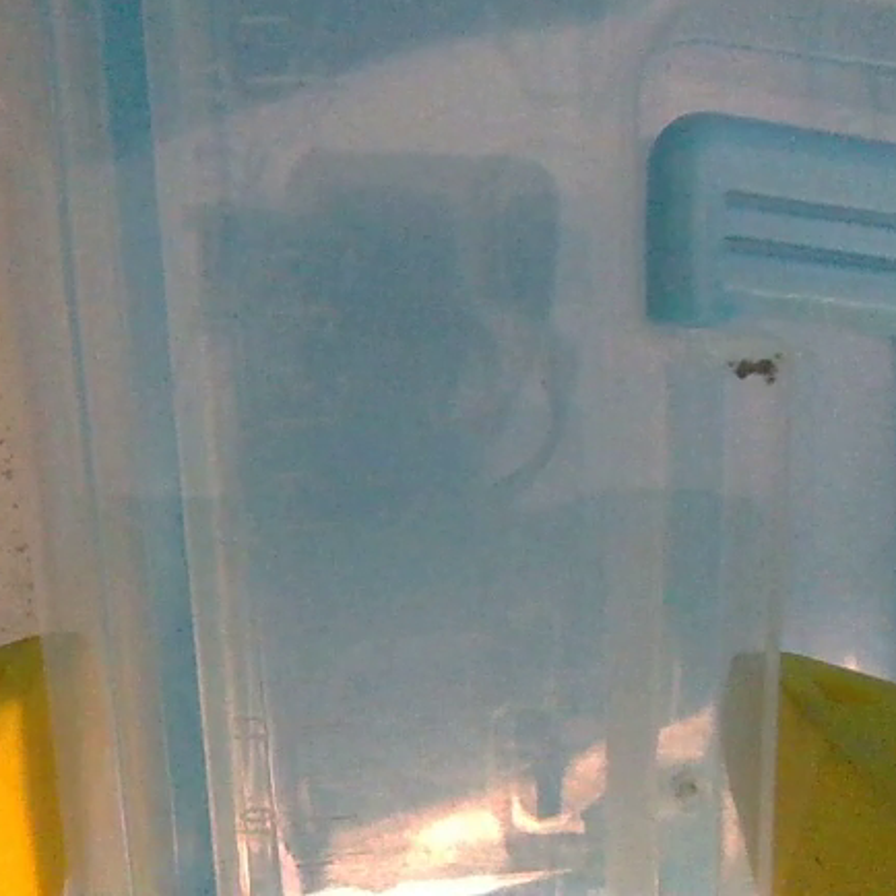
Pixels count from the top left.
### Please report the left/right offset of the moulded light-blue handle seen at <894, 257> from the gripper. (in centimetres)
12.6 cm right

